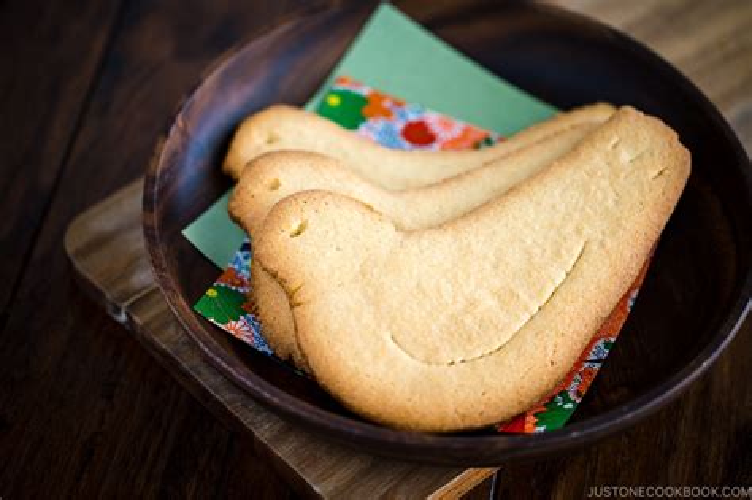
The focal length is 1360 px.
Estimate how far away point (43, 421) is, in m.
0.344
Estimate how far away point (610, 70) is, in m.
0.380
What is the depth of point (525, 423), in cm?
31.6
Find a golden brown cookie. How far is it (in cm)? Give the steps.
Position in the image: (475, 283)
Endpoints: (303, 350), (681, 191)
Span in the image = √((681 − 303)² + (350 − 191)²) = 410 px
Physical span ≈ 9.6 cm
Distance from the camera = focal length × physical span ÷ span in the image = 1360 × 9.6 ÷ 410 = 31.8 cm
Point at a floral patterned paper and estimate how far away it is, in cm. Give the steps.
Position in the image: (425, 137)
Endpoints: (318, 111), (594, 375)
Span in the image = √((594 − 318)² + (375 − 111)²) = 382 px
Physical span ≈ 10.7 cm
Distance from the camera = focal length × physical span ÷ span in the image = 1360 × 10.7 ÷ 382 = 38.1 cm
